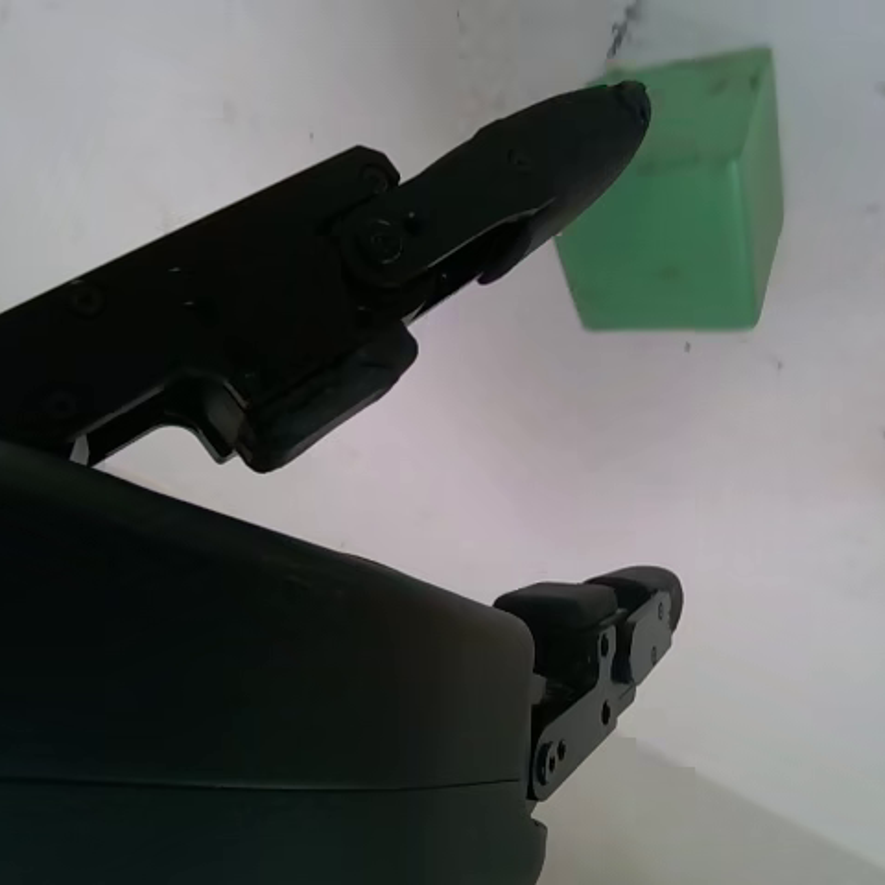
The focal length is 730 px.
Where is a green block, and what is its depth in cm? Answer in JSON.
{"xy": [681, 201], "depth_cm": 15.2}
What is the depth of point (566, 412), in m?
0.314
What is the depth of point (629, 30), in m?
0.179
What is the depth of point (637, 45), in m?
0.181
